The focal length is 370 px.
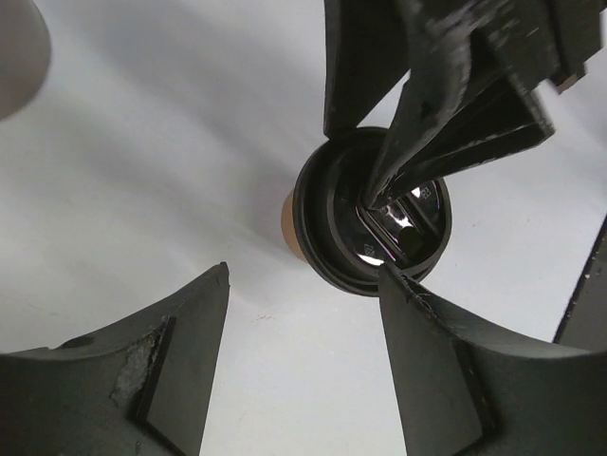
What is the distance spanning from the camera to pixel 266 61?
274 mm

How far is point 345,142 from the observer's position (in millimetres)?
184

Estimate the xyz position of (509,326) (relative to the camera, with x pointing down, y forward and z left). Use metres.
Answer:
(0.087, 0.335, -0.185)

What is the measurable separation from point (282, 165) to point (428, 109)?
16.7 cm

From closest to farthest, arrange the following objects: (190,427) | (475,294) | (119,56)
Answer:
(190,427) < (119,56) < (475,294)

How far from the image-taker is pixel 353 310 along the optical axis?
28.5cm

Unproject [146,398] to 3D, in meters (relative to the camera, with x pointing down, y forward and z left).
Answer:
(0.034, 0.075, 0.033)

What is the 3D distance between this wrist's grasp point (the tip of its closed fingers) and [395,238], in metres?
0.058

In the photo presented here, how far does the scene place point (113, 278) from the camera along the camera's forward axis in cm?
23.4

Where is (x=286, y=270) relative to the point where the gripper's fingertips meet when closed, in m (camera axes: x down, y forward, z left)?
(0.011, 0.121, 0.013)

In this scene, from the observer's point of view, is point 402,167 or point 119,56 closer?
point 402,167

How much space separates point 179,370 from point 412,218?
132 mm

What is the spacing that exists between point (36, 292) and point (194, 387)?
17.3cm

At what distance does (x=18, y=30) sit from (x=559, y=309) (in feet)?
1.517

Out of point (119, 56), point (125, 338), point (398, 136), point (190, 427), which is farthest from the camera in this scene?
point (119, 56)

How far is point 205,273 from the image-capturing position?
13.6 cm

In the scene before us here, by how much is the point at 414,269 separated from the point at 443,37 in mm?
113

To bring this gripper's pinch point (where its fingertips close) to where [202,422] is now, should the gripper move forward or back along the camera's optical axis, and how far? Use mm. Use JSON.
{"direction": "back", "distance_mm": 35}

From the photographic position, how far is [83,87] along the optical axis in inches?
9.23

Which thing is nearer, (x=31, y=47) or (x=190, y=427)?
(x=190, y=427)

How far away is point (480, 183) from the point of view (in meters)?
0.332

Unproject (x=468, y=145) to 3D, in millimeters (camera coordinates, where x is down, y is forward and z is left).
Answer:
(-33, 144, -63)

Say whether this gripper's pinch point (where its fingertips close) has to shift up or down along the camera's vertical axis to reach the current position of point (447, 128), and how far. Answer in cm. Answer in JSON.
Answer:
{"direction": "up", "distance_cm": 5.7}

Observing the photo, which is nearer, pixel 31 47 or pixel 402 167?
pixel 402 167

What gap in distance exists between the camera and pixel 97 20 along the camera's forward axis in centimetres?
23.9

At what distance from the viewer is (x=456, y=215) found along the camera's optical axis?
12.67 inches

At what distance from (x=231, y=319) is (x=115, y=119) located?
0.503 feet
